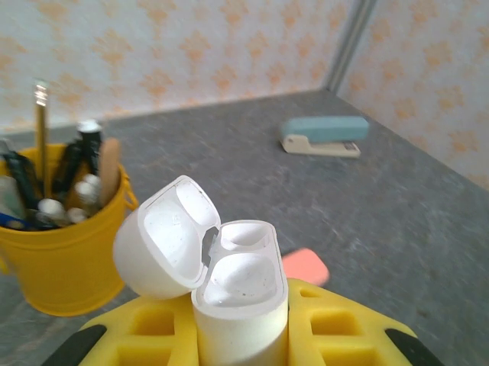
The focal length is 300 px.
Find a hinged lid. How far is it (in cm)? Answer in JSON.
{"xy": [160, 257], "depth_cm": 6.1}
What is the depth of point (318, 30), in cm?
68.1
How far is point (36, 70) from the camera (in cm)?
41.6
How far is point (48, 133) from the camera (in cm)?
43.1
